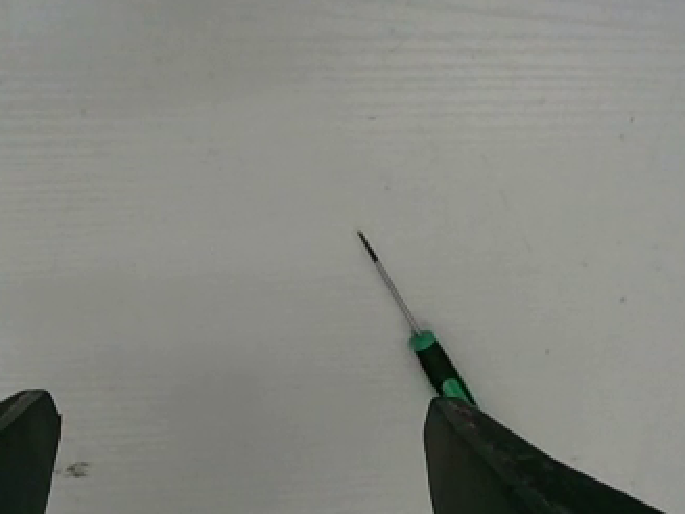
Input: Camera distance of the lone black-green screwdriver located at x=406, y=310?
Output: 12.6 in
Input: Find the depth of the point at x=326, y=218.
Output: 11.9 in
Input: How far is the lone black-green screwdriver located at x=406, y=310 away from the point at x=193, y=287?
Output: 3.3 in
